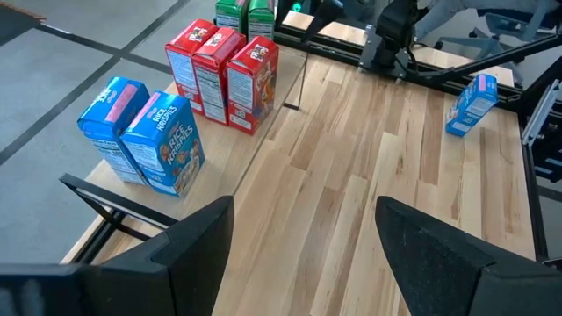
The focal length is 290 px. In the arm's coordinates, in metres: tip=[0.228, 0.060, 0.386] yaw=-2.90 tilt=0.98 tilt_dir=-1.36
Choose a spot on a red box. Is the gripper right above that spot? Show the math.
Red box: at (252, 66)
Where the gripper would land: below the image
Offset right in the image ≈ -0.044 m
Offset up in the image ≈ 0.251 m
Image right, in the arm's axes = (cos(yaw), sin(yaw)) = (cos(-2.90), sin(-2.90)) = (-0.971, -0.239)
Image up, in the arm's axes = (-sin(yaw), cos(yaw)) = (0.239, -0.971)
Move = offset right × image right + offset up × image up = -0.044 × (-0.971, -0.239) + 0.251 × (0.239, -0.971) = (0.103, -0.233) m
Goal = tip + move = (0.228, 0.060) + (0.103, -0.233) = (0.331, -0.173) m
Distance to move = √(0.103² + (-0.233)²) = 0.255 m
Lined up (within 0.02 m)? 0.255 ≥ 0.02, so no
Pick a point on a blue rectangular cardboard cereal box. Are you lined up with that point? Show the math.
Blue rectangular cardboard cereal box: at (108, 115)
Where the gripper would land: below the image
Offset right in the image ≈ -0.188 m
Offset up in the image ≈ 0.162 m
Image right, in the arm's axes = (cos(yaw), sin(yaw)) = (cos(-2.90), sin(-2.90)) = (-0.971, -0.239)
Image up, in the arm's axes = (-sin(yaw), cos(yaw)) = (0.239, -0.971)
Move = offset right × image right + offset up × image up = -0.188 × (-0.971, -0.239) + 0.162 × (0.239, -0.971) = (0.221, -0.112) m
Goal = tip + move = (0.228, 0.060) + (0.221, -0.112) = (0.449, -0.052) m
Distance to move = √(0.221² + (-0.112)²) = 0.248 m
Lined up (within 0.02 m)? 0.248 ≥ 0.02, so no
